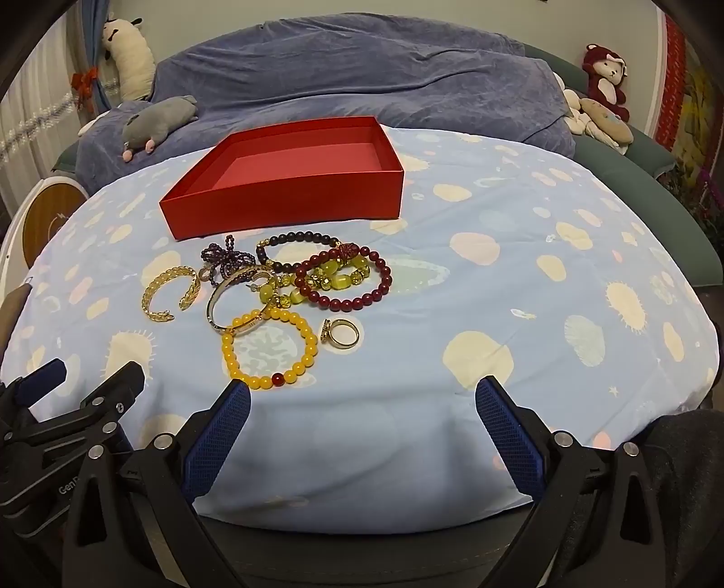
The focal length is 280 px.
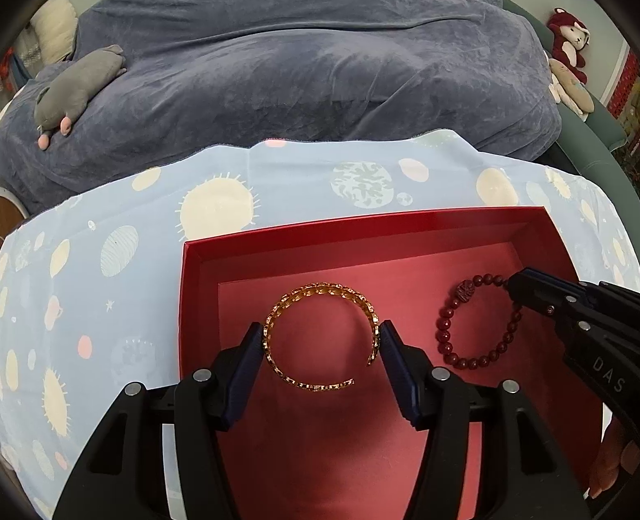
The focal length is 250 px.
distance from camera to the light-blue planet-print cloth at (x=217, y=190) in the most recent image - 18 centimetres
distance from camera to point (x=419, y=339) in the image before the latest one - 17 centimetres
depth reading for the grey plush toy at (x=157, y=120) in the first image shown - 73 centimetres
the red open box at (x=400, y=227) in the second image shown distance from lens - 13 centimetres
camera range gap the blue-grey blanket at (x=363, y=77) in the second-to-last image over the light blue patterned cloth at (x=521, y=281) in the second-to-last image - 76 centimetres
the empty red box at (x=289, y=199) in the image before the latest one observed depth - 23 centimetres
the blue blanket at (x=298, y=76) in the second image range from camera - 47 centimetres
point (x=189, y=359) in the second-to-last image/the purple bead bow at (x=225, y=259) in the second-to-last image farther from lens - the purple bead bow at (x=225, y=259) in the second-to-last image
